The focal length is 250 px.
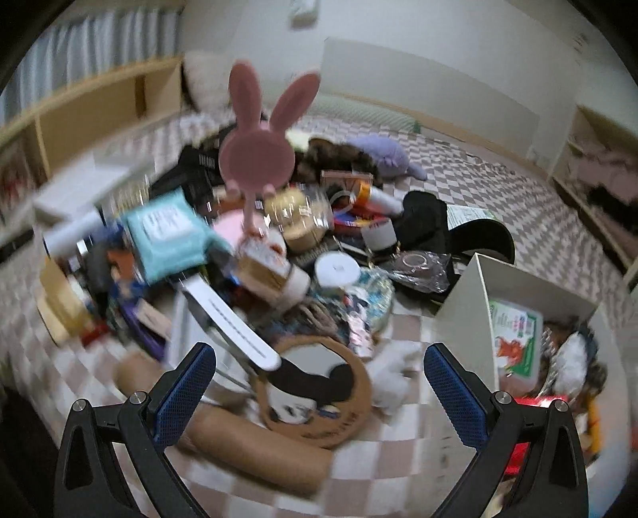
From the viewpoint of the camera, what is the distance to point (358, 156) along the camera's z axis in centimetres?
38.6

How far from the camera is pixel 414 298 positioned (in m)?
0.30

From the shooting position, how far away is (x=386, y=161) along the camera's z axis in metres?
0.47

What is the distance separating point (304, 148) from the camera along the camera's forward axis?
1.329ft

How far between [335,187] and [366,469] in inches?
14.73

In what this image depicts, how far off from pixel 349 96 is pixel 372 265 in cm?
105.7

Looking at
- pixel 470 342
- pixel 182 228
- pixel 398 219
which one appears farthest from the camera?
pixel 398 219

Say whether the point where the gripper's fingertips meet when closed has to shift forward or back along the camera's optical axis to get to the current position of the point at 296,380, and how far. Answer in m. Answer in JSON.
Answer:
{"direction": "forward", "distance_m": 0.055}

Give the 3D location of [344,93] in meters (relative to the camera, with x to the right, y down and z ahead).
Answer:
(0.108, -0.863, 0.943)

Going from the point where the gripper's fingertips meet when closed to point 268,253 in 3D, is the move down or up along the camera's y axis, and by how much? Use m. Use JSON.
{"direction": "up", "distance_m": 0.057}

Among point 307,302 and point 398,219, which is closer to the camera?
point 307,302

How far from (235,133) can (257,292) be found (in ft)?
0.51

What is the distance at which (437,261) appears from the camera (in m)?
0.26

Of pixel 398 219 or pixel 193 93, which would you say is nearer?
pixel 398 219

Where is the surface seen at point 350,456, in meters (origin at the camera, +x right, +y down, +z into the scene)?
(0.025, 0.156, 0.168)

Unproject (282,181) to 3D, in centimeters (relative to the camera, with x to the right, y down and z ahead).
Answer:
(-3.8, -9.0, 22.5)

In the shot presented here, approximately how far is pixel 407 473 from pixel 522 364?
0.14 m

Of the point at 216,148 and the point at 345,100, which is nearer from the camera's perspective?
the point at 216,148

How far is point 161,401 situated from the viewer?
0.06m

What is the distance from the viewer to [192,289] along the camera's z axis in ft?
0.73

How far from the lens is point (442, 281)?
24.9 cm

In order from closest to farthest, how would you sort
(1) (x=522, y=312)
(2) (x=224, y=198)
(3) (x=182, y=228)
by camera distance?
(1) (x=522, y=312) → (3) (x=182, y=228) → (2) (x=224, y=198)

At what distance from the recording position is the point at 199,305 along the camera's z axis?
22.1cm

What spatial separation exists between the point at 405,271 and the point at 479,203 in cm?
46.4

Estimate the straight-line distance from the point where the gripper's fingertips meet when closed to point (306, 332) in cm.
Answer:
8.7

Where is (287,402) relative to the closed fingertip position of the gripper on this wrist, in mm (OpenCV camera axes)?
(-29, 68, 51)

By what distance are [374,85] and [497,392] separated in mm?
1251
